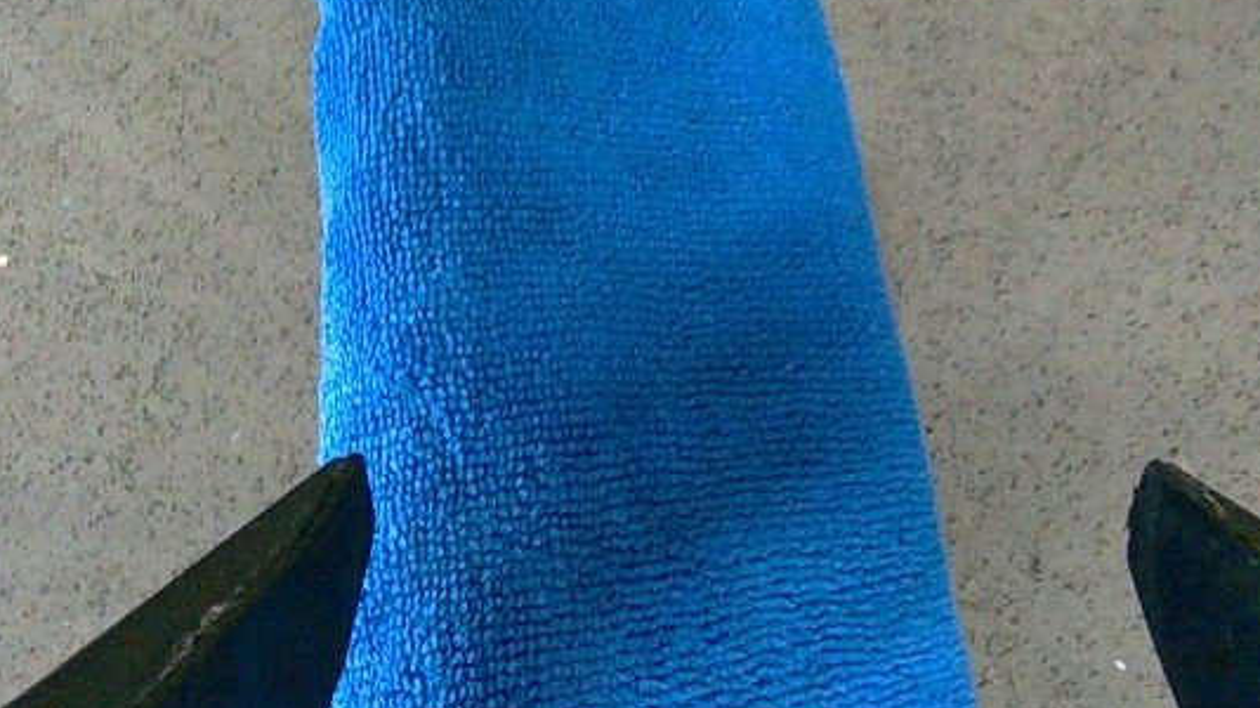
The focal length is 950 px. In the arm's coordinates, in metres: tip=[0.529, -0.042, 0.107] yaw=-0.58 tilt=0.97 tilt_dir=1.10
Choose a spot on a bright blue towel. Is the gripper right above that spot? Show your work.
Bright blue towel: pixel (657, 621)
Spot straight below the gripper: (754, 573)
Offset right in the image ≈ -0.014 m
Offset up in the image ≈ -0.008 m
Image right, in the arm's axes = (cos(yaw), sin(yaw)) = (cos(-0.58), sin(-0.58)) = (0.836, -0.548)
Image up, in the arm's axes = (-sin(yaw), cos(yaw)) = (0.548, 0.836)
Move = offset right · image right + offset up · image up = -0.014 · (0.836, -0.548) + (-0.008) · (0.548, 0.836) = (-0.016, 0.001) m
Goal = tip + move = (0.529, -0.042) + (-0.016, 0.001) = (0.513, -0.041) m
Distance to move = √((-0.016)² + 0.001²) = 0.016 m
Lined up (within 0.02 m)? 0.016 < 0.02, so yes
